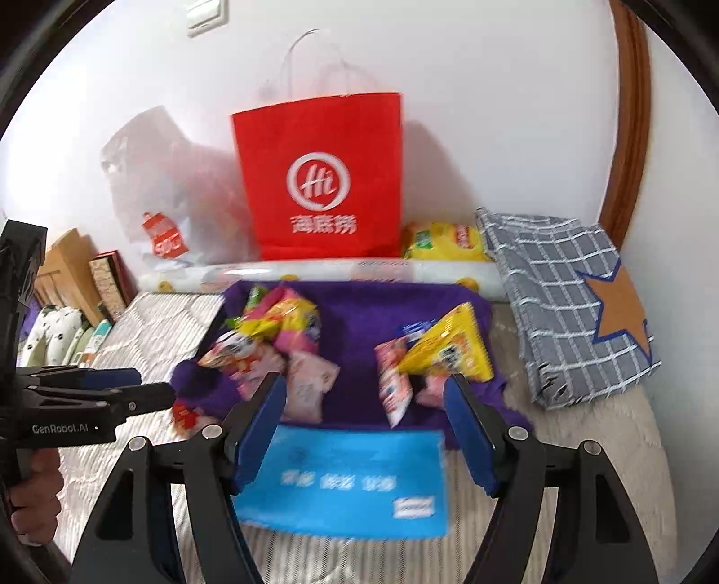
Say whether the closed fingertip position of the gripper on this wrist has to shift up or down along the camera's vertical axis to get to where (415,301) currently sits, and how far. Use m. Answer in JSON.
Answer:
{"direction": "up", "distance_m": 0.043}

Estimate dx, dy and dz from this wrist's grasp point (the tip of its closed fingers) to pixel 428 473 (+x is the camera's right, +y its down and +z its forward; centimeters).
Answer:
(4.4, 8.2, 3.7)

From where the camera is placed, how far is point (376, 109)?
263 mm

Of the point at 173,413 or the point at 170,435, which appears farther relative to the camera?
the point at 170,435

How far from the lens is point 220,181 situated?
38.8 cm

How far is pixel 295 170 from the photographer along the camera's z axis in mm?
331

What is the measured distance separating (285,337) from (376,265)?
0.524 ft

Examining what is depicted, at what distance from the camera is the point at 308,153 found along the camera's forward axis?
0.313 meters

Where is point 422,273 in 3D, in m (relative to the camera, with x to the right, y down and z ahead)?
(0.077, -0.043, 0.365)

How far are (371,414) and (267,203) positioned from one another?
318 mm

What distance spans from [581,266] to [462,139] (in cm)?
28.7

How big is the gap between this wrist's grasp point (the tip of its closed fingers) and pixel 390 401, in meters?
0.111

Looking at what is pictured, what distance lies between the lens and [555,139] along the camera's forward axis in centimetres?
34.5

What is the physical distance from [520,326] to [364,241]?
243 mm

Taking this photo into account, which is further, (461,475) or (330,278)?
(330,278)

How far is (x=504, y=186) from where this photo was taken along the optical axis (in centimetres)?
42.6

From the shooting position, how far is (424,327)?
325 millimetres

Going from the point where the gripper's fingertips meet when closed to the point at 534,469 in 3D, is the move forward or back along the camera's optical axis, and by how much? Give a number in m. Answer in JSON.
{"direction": "back", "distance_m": 0.073}

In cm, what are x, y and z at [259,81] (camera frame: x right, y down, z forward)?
(-17.8, -37.9, 32.6)

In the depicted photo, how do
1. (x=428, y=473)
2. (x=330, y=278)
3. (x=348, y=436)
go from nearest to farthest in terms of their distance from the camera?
(x=428, y=473)
(x=348, y=436)
(x=330, y=278)

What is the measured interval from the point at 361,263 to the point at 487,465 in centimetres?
32.5

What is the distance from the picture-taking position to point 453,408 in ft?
0.338

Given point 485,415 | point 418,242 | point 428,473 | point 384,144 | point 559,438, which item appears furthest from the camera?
point 418,242

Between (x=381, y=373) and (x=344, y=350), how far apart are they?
0.235ft

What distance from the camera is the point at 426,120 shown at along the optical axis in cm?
37.0

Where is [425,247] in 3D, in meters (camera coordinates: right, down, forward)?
(0.093, -0.090, 0.413)

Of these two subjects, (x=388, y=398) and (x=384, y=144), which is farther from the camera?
(x=384, y=144)
